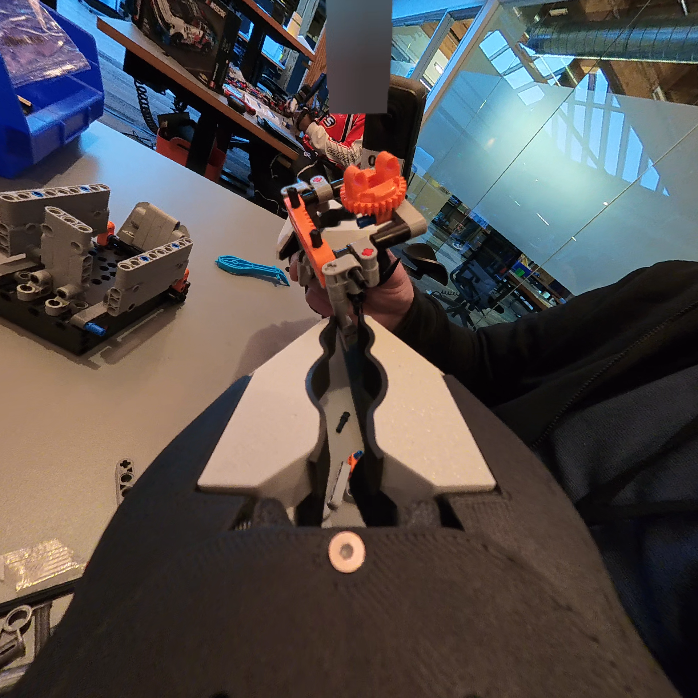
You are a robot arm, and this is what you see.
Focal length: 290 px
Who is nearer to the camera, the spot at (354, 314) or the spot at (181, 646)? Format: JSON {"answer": "spot at (181, 646)"}
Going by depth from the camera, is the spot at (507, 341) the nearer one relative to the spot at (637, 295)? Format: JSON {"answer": false}
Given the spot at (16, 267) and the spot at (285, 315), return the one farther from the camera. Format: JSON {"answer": "spot at (285, 315)"}
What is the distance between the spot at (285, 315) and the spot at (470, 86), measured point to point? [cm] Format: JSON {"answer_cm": 393.6}
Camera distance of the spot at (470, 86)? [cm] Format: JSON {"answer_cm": 297.7}
